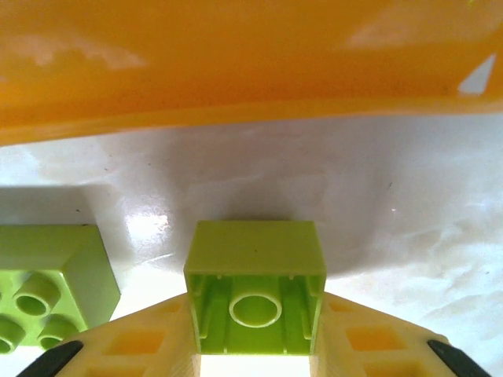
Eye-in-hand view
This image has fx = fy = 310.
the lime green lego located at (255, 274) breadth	1.3 inches.
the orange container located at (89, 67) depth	2.8 inches.
